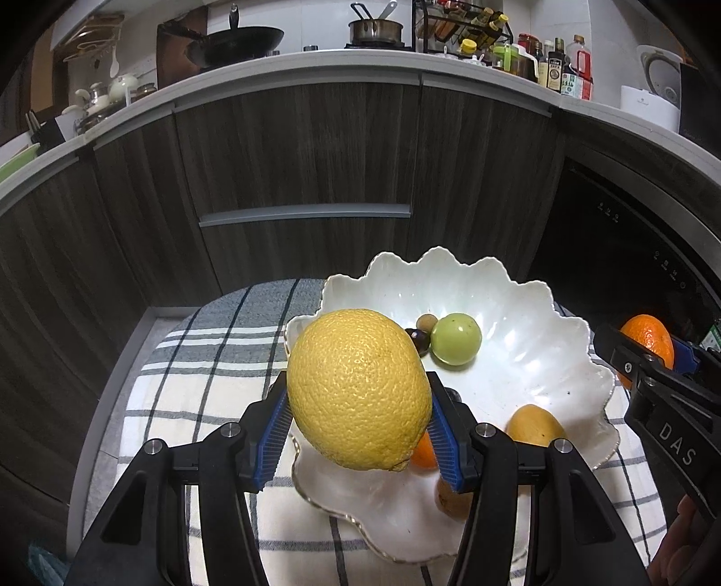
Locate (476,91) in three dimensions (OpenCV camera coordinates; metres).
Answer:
(0.272, -0.488, 0.443)

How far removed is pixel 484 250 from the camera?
0.748m

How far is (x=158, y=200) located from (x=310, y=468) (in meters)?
0.815

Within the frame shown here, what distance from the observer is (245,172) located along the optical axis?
0.590m

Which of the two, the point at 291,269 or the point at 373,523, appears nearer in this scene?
the point at 373,523

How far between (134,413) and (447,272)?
14.66 inches

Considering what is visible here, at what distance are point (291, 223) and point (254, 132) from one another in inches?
10.19

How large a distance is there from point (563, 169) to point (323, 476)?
80.4cm

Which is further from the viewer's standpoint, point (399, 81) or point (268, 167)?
point (268, 167)

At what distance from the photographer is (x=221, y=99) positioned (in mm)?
447

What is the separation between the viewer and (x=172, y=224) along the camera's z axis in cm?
66.3

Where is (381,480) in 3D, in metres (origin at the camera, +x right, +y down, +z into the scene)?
(0.018, 0.128, 0.176)

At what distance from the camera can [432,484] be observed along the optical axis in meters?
0.174

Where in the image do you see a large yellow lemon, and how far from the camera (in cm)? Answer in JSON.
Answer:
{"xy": [359, 389], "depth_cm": 7.9}

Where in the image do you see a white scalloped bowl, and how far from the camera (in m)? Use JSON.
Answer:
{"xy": [532, 325], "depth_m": 0.248}

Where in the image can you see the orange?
(649, 345)

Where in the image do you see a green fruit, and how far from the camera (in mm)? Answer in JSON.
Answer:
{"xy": [456, 339], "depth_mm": 232}

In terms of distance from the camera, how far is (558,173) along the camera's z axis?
20.84 inches

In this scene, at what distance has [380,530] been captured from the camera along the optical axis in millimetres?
119

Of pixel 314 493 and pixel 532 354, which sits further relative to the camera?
pixel 532 354

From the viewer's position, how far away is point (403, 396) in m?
0.080
